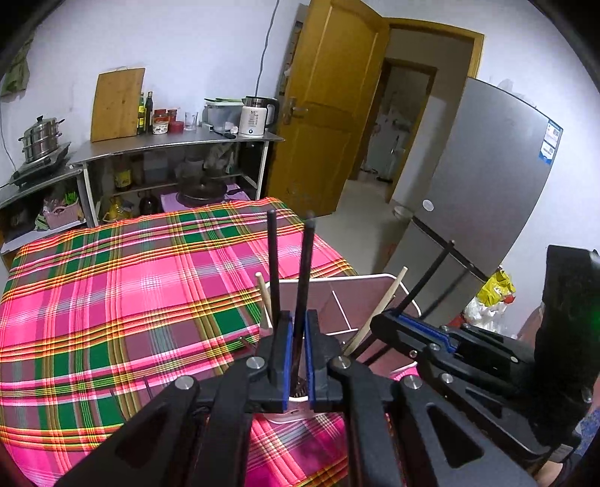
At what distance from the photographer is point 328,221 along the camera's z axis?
6.719 feet

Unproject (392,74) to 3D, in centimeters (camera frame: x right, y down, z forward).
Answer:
(139.2, -266.2, 235.2)

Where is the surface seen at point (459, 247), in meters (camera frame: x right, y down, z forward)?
(0.724, -0.045, 0.840)

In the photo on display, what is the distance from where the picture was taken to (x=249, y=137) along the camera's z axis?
108.6 cm

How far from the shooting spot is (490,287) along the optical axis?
0.885m

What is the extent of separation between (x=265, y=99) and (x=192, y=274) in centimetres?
110.4

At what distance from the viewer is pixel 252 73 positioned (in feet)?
3.942

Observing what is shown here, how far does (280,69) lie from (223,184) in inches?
38.95

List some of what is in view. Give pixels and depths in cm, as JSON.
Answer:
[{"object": "plaid counter", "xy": [113, 281], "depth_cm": 29.1}]

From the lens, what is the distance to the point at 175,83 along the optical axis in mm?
960

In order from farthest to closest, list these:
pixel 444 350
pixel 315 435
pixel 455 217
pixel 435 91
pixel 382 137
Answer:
pixel 382 137 > pixel 435 91 > pixel 455 217 > pixel 315 435 > pixel 444 350

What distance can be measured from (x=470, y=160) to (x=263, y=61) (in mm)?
1444

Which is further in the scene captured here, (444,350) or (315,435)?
(315,435)

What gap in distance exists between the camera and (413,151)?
2.362 metres

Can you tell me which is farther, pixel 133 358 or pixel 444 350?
pixel 133 358

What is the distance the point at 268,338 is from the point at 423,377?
3.25 inches

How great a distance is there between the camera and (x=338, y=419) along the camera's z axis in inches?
8.95

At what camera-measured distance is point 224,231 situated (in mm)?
468
